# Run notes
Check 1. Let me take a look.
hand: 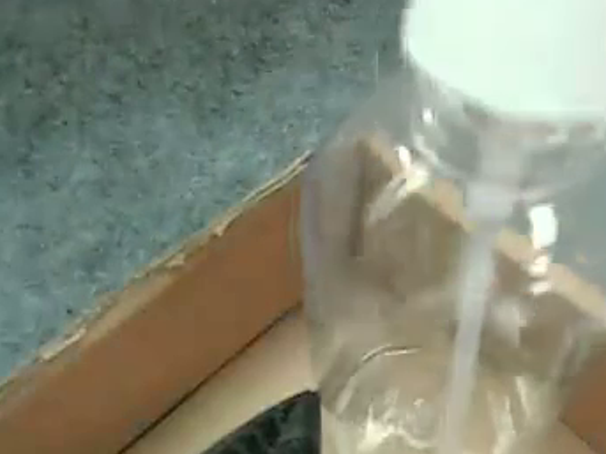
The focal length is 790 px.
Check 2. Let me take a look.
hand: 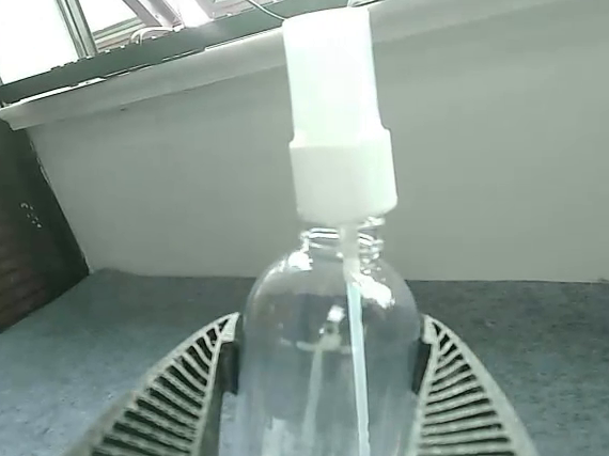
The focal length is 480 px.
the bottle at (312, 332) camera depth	107 millimeters
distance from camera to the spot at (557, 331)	379 millimeters
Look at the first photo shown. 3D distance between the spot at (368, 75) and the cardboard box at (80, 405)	111 millimeters
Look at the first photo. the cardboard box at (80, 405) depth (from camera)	143 millimeters
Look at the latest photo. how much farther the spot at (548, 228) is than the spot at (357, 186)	327 millimeters
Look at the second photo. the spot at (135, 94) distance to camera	511 millimeters
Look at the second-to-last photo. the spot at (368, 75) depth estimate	208 millimeters
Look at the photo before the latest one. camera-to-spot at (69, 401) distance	140 millimeters
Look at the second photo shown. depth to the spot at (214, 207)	591 millimeters
